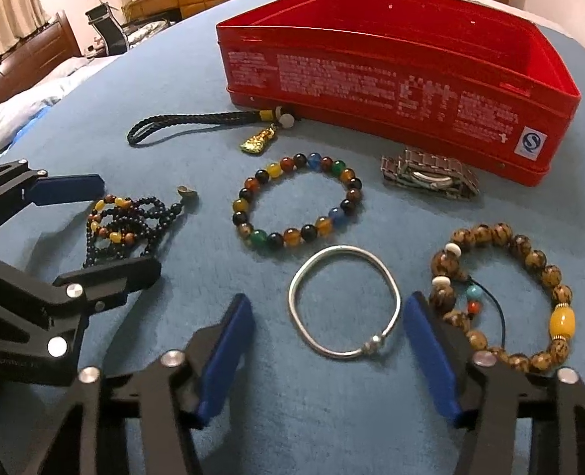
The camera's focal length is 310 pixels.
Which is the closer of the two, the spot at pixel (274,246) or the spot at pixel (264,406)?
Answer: It looks like the spot at pixel (264,406) is nearer.
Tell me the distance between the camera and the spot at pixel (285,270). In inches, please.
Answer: Estimated at 5.2 in.
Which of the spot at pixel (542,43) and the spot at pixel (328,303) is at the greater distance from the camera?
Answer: The spot at pixel (542,43).
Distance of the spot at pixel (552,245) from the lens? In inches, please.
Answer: It's roughly 4.7 in from the lens.
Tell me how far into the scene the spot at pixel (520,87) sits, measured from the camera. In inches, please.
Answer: Looks like 4.2 in.
